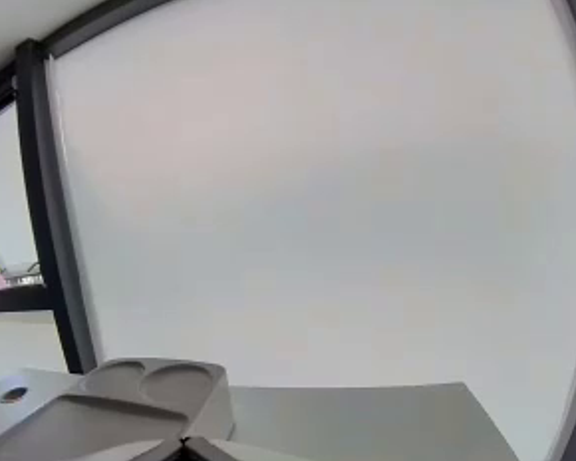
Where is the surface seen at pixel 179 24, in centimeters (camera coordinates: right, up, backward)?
(-26.8, 61.4, -78.5)

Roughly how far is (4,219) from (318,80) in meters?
1.39

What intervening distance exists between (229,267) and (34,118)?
30.93 inches

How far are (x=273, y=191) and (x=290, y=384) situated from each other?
0.53 m

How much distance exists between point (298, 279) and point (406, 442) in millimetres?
507

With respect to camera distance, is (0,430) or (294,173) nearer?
(0,430)

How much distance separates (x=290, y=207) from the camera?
78.1 centimetres

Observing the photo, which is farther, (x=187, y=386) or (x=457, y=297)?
(x=457, y=297)

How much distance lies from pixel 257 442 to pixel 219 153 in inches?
26.80

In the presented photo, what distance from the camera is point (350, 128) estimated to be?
2.521 ft

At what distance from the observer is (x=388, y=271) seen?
770mm

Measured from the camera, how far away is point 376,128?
0.76 meters

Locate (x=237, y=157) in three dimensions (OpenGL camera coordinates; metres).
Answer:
(-0.125, 0.191, -0.787)

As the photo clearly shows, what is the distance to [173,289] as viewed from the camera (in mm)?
807

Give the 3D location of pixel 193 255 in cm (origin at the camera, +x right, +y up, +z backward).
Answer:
(-25.7, -6.5, -80.1)

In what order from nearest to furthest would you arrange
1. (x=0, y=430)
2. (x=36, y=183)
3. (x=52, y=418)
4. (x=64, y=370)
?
(x=52, y=418)
(x=0, y=430)
(x=36, y=183)
(x=64, y=370)

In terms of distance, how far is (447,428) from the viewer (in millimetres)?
323

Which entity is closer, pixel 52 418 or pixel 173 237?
pixel 52 418

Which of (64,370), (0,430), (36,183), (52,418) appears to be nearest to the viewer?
(52,418)

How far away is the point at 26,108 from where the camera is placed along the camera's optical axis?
0.72m

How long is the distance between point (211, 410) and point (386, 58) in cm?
85.3

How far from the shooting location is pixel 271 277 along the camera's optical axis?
2.585 ft

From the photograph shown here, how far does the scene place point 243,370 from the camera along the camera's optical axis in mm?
798
